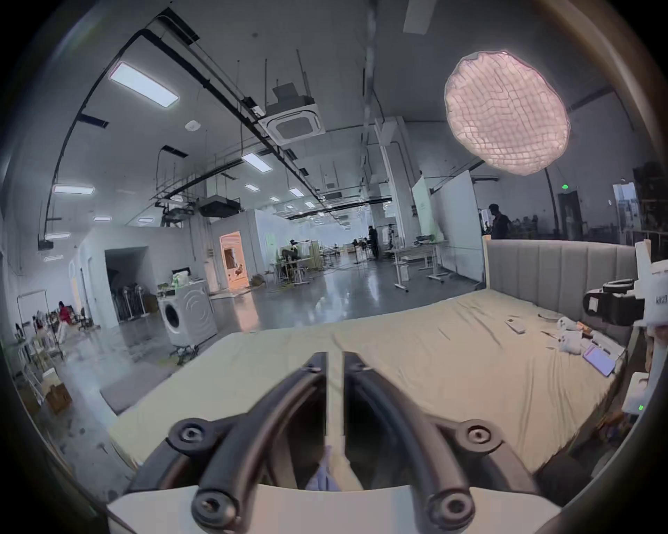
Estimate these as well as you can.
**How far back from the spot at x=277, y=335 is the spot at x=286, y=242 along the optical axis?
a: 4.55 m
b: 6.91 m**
b

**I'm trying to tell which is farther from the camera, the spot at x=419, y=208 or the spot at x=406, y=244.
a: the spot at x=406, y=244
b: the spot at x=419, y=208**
a

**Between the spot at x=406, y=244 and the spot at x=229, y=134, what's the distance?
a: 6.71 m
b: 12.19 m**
a

